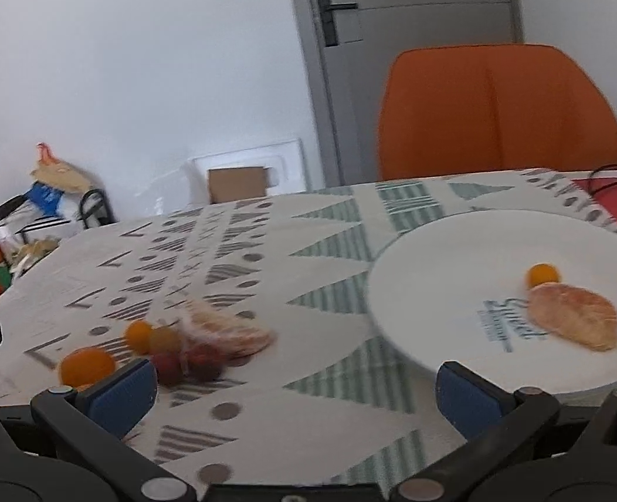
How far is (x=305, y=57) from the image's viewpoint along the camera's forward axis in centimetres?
156.1

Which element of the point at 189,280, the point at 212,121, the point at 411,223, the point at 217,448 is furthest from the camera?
the point at 212,121

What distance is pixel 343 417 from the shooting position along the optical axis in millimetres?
228

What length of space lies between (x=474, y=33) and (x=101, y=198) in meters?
1.74

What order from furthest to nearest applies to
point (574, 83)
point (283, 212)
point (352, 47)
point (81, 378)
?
1. point (352, 47)
2. point (574, 83)
3. point (283, 212)
4. point (81, 378)

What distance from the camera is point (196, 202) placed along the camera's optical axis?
1684 millimetres

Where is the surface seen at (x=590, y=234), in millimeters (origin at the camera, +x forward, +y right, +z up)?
(284, 215, 13)

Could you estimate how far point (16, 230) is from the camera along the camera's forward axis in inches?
69.57

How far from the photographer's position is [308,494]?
5.6 cm

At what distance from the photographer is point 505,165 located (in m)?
0.75

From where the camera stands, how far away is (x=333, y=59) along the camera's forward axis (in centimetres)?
155.9

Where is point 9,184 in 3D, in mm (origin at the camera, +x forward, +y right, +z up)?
(1875, -1552, 357)

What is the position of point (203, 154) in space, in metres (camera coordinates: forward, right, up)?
(1.773, -0.439, 0.405)

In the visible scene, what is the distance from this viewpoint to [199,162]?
1.77 meters

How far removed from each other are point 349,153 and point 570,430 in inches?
67.25

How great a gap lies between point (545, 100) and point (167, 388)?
781 mm

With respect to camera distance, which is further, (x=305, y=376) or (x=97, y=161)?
(x=97, y=161)

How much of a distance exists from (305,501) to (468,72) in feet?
2.70

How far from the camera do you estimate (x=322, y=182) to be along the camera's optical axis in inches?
70.33

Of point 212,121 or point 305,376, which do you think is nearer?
point 305,376

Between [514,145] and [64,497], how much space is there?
0.84 m

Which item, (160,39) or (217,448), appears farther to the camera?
(160,39)

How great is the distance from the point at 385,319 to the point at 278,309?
105 millimetres
